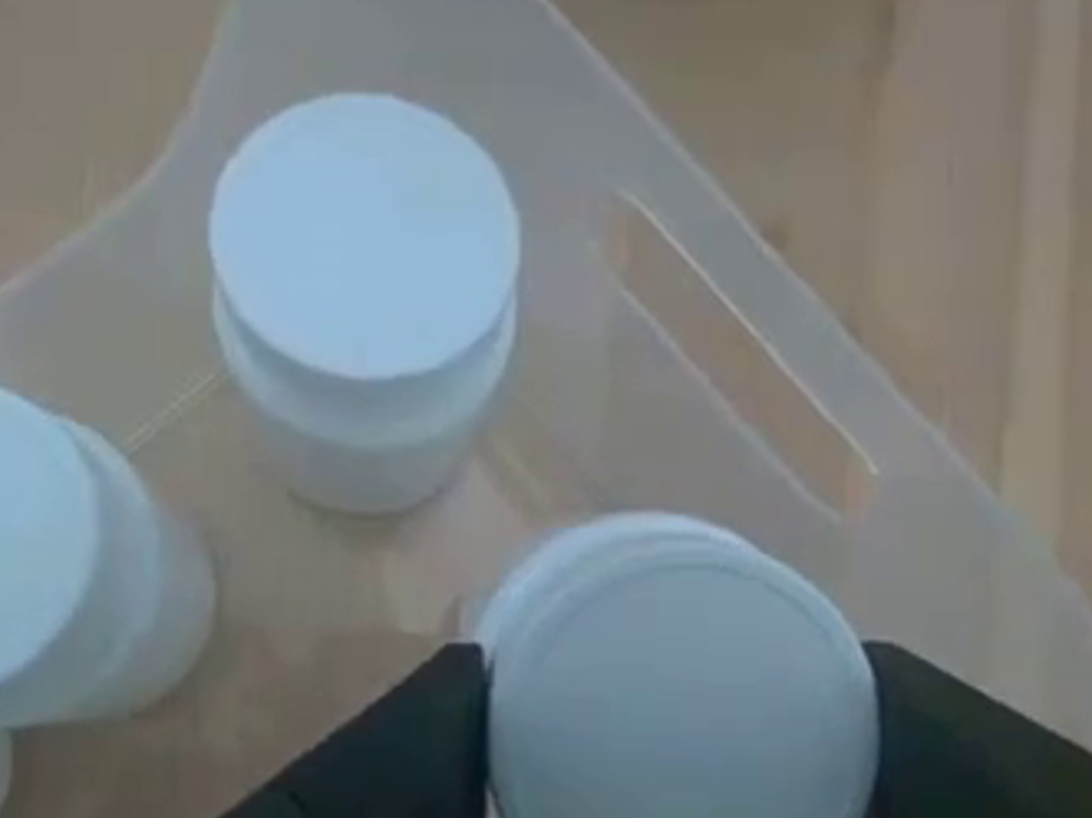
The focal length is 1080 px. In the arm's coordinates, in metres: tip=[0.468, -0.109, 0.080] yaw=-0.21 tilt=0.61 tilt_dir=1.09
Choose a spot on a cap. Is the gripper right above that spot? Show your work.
Cap: pixel (677, 723)
Going straight down, the gripper lands at: (654, 723)
Error right in the picture: about -0.002 m
Error up in the picture: about 0.000 m
Picture right, in the arm's axes = (cos(yaw), sin(yaw)) = (cos(-0.21), sin(-0.21)) = (0.978, -0.208)
Picture up, in the arm's axes = (-sin(yaw), cos(yaw)) = (0.208, 0.978)
Move = error right * picture right + error up * picture up = -0.002 * (0.978, -0.208) + 0.000 * (0.208, 0.978) = (-0.002, 0.000) m
Target = tip + move = (0.468, -0.109) + (-0.002, 0.000) = (0.466, -0.109) m
Distance to move = sqrt((-0.002)^2 + 0.000^2) = 0.002 m
Lined up (within 0.02 m)? 0.002 < 0.02, so yes
